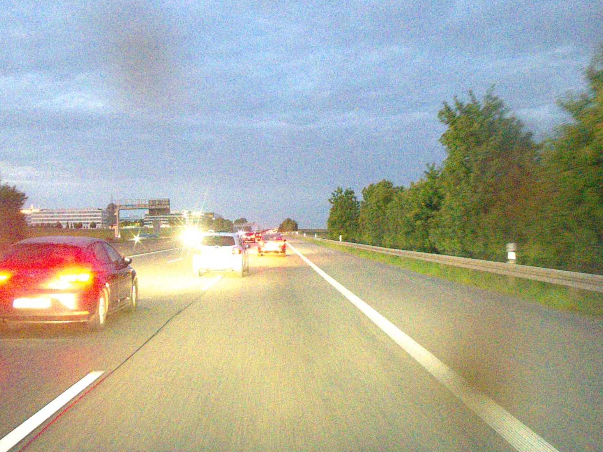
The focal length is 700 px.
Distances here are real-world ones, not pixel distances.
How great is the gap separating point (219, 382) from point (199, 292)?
1120 centimetres

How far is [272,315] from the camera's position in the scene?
13.4 metres

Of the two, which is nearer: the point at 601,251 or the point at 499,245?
the point at 601,251

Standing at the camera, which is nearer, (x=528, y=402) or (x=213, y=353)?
(x=528, y=402)

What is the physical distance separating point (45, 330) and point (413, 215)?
3632cm

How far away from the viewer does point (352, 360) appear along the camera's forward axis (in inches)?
342

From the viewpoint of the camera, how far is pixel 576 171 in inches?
840

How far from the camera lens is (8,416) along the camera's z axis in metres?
5.79

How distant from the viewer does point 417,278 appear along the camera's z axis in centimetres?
2500

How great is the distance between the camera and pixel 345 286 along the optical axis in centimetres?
2066

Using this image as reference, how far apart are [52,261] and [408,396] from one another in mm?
4874

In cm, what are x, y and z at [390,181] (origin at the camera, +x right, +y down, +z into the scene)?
(801, -386, 6369)

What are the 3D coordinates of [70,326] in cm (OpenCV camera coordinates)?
(-294, 122, 890)

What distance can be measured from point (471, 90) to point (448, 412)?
91.4 ft

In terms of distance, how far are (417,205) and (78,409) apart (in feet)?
127

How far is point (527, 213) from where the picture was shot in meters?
23.4

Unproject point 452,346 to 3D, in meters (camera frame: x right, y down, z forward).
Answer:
(2.08, 1.59, 9.72)

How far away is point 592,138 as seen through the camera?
21.5 meters

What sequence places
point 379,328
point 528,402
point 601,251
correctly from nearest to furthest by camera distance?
point 528,402 < point 379,328 < point 601,251

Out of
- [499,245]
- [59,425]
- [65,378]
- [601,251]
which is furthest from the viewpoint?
[499,245]

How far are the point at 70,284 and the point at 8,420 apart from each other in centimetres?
363

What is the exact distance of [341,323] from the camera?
1224 centimetres

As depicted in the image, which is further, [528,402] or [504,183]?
[504,183]
